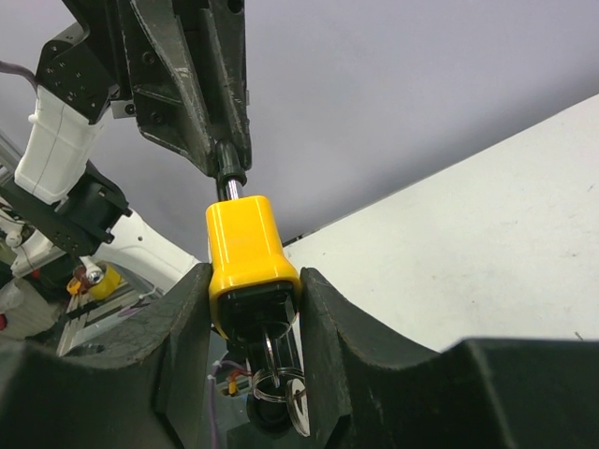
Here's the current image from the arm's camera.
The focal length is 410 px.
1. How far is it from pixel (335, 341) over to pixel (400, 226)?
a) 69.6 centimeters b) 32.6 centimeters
a
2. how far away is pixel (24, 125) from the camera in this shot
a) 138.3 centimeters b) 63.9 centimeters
b
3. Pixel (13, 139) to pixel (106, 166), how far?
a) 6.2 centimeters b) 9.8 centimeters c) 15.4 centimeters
c
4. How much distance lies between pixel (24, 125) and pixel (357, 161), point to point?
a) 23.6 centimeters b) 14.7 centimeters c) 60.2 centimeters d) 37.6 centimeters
c
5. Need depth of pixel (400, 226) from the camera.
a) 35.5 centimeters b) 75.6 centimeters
b
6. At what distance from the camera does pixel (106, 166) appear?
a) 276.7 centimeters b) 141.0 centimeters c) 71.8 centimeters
c
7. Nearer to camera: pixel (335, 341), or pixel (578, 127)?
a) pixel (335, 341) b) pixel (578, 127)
a
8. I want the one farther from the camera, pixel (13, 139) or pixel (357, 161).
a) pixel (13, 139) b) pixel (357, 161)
b
